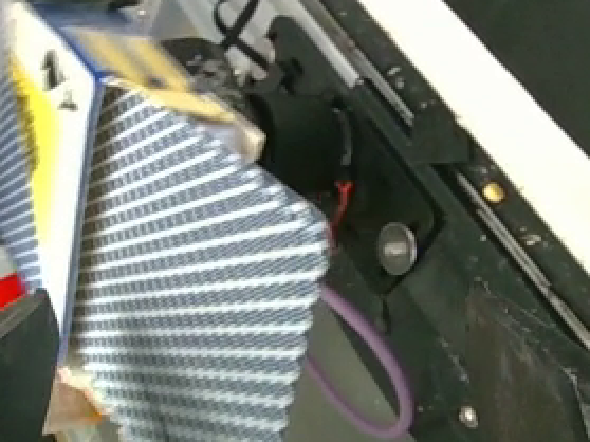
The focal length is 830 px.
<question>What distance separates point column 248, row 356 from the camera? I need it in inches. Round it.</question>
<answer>About 5 in.</answer>
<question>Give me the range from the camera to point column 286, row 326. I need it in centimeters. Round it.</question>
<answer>About 11 cm.</answer>
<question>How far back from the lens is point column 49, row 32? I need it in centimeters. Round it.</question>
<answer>The depth is 17 cm.</answer>
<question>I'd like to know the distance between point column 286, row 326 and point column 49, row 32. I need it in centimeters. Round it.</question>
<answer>Around 9 cm, point to point.</answer>
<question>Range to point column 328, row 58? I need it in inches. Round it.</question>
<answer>That's 21 in.</answer>
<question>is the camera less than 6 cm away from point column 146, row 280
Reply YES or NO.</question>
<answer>NO</answer>
